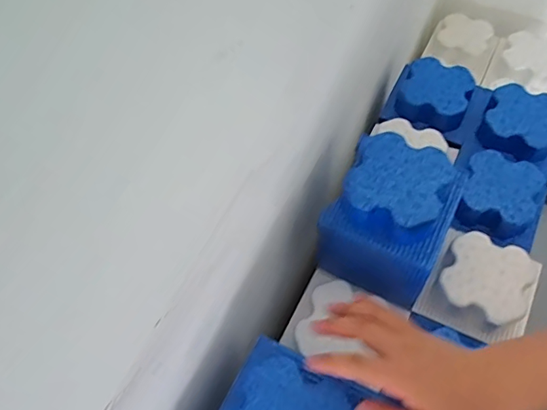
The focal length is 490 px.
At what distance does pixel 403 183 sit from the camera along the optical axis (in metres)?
0.570

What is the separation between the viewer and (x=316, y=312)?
26.08 inches

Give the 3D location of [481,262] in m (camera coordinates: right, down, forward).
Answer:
(0.293, 0.082, 0.681)

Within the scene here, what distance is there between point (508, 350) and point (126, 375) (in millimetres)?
698

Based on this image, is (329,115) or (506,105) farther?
(329,115)

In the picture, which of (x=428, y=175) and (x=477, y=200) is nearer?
(x=428, y=175)

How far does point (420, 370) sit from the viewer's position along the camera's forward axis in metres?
0.414

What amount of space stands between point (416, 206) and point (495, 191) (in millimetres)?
254

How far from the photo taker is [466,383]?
1.321 ft

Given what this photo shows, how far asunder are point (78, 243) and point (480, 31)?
98.4 centimetres

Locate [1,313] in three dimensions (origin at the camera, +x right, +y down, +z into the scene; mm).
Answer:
(-478, 191, 894)

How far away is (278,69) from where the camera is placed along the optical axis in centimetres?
136.0

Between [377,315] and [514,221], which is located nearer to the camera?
[377,315]

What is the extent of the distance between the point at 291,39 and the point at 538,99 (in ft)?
2.266

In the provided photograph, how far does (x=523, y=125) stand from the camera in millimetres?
785

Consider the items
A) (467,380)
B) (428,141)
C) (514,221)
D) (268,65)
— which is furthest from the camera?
(268,65)

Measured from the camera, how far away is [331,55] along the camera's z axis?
1359 mm

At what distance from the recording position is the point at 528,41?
3.542ft

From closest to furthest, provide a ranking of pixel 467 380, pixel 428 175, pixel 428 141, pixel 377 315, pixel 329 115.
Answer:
pixel 467 380
pixel 377 315
pixel 428 175
pixel 428 141
pixel 329 115

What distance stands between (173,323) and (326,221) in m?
0.505

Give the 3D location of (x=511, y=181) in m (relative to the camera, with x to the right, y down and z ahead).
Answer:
(0.365, -0.037, 0.738)

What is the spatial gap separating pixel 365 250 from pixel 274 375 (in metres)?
0.206

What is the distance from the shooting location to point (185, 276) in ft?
3.419
